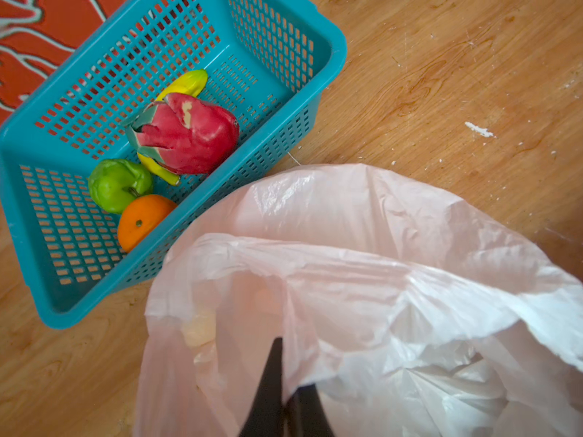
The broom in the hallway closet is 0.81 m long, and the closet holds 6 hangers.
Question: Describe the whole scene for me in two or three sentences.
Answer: A blue plastic basket holding a few colorful fruit and vegetable items sits on a wood-patterned surface. In front of it is a large, pale plastic bag, with the dark tips of a gripper showing at the bottom of the view. Part of a red-orange area with white lines is visible in the top left corner.

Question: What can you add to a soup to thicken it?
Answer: A cornstarch slurry

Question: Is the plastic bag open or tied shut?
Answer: The plastic bag is open.

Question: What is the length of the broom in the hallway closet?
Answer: The broom is 0.81 m long.

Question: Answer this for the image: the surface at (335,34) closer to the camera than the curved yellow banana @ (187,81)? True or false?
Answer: true

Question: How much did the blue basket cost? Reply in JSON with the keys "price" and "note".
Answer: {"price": null, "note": "The photo doesn't show what the basket cost, so I can't tell."}

